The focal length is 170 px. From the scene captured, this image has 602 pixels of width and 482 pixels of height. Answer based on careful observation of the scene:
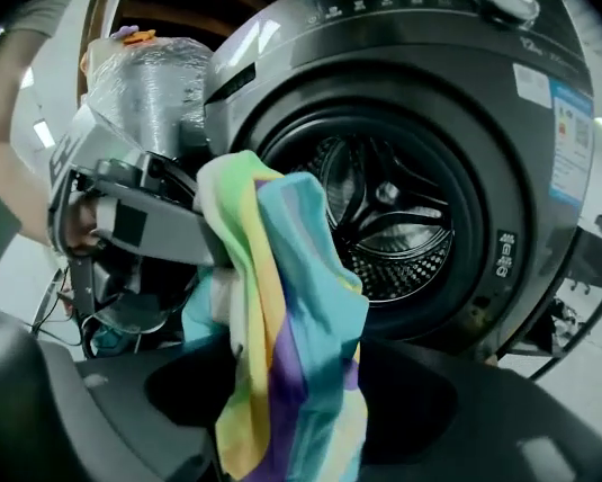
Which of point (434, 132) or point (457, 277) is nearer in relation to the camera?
point (434, 132)

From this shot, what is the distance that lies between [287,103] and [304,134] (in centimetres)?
4.4

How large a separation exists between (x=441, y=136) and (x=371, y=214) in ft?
1.710

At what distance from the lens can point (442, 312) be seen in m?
0.170

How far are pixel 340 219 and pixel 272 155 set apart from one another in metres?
0.512

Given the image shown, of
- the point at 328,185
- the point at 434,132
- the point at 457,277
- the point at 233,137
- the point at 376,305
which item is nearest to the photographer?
the point at 434,132

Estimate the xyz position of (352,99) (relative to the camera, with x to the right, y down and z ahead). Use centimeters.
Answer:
(5.1, -14.2, 14.0)

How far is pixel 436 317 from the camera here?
0.585 feet

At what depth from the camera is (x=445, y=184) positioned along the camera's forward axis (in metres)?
0.126

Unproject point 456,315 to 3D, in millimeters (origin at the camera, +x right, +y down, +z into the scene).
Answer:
(198, 92, 158)

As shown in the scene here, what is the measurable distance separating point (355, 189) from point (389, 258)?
0.296 metres

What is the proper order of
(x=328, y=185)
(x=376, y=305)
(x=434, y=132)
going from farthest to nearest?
(x=328, y=185) > (x=376, y=305) > (x=434, y=132)

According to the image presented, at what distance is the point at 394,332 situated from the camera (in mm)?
236

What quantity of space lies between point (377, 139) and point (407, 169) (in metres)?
0.428

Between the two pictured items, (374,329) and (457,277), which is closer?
(457,277)

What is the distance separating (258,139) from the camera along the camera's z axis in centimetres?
22.8

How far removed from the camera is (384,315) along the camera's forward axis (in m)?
0.276

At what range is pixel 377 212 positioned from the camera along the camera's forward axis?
1.950 ft

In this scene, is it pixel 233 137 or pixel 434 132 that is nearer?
pixel 434 132

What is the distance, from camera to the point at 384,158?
494mm

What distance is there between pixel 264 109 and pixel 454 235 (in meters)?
0.268

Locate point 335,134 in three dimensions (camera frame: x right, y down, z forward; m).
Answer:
(0.038, -0.118, 0.171)

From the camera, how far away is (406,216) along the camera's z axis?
1.745 ft
